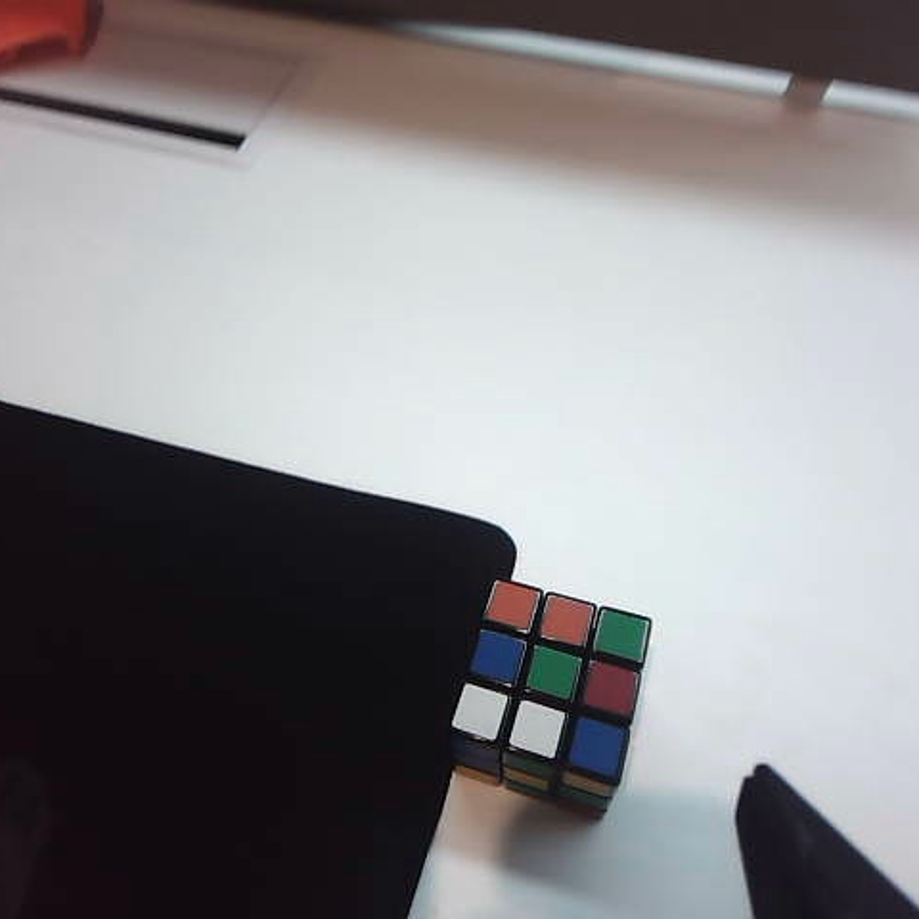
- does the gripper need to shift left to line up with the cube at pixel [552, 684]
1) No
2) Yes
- 1
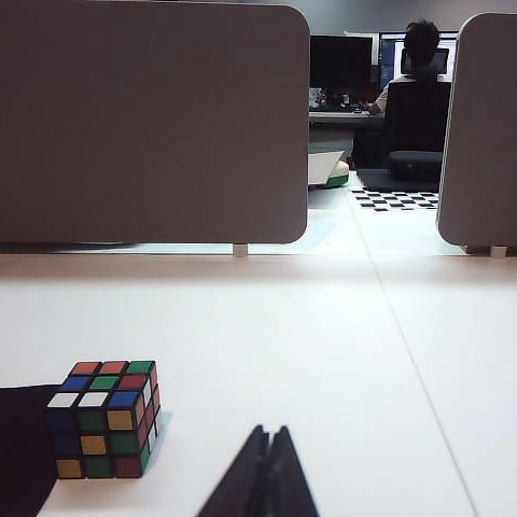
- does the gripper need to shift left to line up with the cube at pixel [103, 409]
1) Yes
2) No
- 1
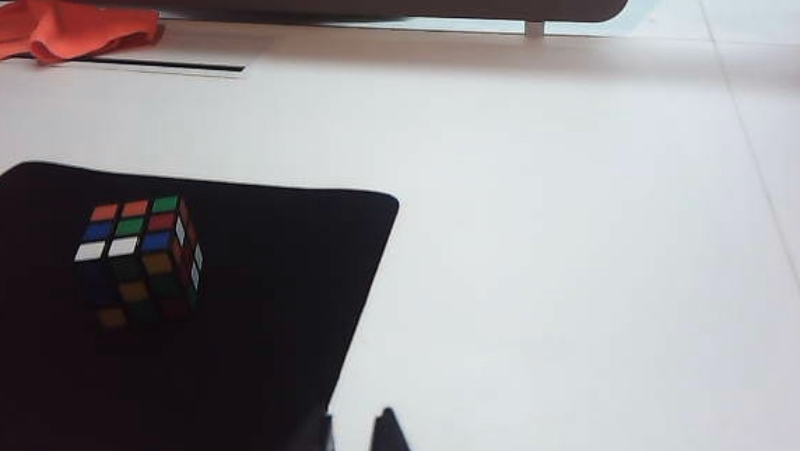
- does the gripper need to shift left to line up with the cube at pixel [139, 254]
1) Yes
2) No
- 1
